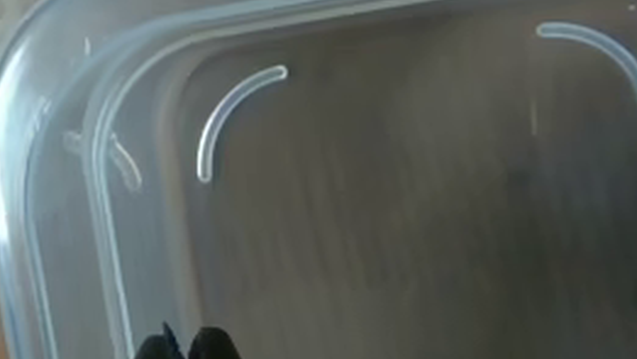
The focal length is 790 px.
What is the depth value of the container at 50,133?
About 17.2 cm

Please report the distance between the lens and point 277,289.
About 18.4 cm

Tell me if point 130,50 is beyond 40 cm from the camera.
Nope

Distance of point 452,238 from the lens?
About 18.6 cm

